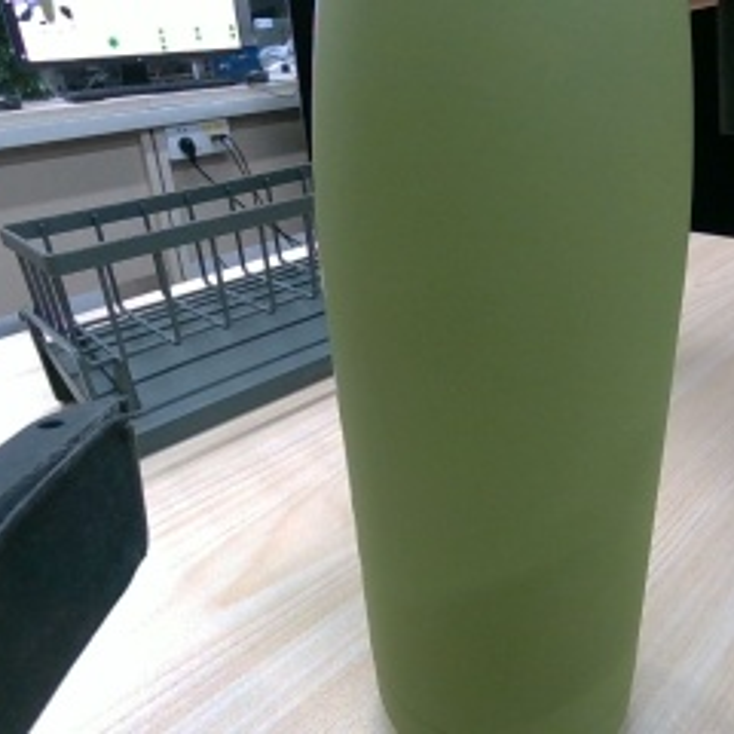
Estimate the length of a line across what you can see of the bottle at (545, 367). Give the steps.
Real span ~ 6.0 cm
Opposite edges: (334, 367), (671, 367)
Span in pixels = 671 - 334 = 337 px
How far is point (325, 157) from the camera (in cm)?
10.7
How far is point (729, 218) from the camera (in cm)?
95.2
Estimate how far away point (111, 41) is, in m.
1.793
